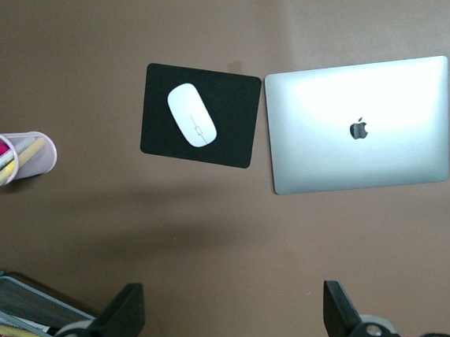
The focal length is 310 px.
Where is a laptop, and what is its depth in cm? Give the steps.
Pixel: (355, 126)
Endpoints: (269, 134), (448, 117)
Span in the image = √((448 − 269)² + (134 − 117)²) = 180 px
Physical span ≈ 30.2 cm
Distance from the camera = focal length × physical span ÷ span in the image = 310 × 30.2 ÷ 180 = 52.0 cm
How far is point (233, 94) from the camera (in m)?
0.533
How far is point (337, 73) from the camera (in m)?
0.513
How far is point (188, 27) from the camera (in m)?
0.523
